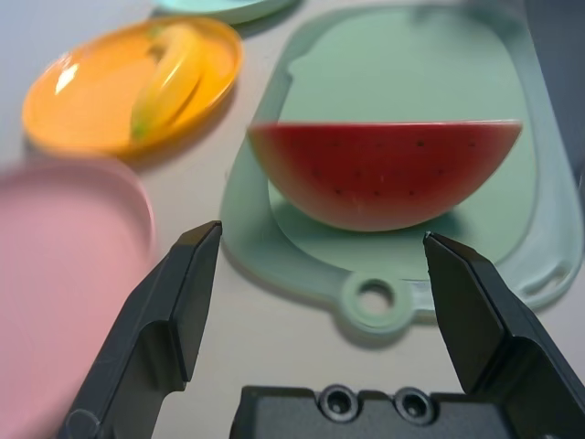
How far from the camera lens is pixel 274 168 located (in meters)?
0.20

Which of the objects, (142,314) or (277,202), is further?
(277,202)

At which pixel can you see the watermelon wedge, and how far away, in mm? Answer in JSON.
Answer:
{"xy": [384, 174], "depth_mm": 186}

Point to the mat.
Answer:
[411,73]

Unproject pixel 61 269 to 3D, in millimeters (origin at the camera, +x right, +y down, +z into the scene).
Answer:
(-151, 31, 235)

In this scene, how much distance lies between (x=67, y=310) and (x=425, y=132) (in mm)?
224

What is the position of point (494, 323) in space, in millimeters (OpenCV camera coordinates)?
(47, 23, 82)

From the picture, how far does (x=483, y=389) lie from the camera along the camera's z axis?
88mm

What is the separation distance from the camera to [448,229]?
212 mm

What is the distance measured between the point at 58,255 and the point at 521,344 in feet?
0.86

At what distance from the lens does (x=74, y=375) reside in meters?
0.19

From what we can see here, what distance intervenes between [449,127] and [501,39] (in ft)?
0.64

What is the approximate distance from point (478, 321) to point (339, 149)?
0.364 feet

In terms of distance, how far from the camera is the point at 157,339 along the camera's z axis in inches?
3.15

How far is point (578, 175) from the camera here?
0.21 meters

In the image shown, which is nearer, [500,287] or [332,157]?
[500,287]

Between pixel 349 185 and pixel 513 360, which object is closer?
pixel 513 360

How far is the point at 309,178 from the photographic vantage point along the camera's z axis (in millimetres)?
194

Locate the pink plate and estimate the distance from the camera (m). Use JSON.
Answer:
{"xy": [64, 247], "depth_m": 0.245}

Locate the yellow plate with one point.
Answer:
[82,109]

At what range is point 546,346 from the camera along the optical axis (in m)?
0.07

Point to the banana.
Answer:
[169, 77]
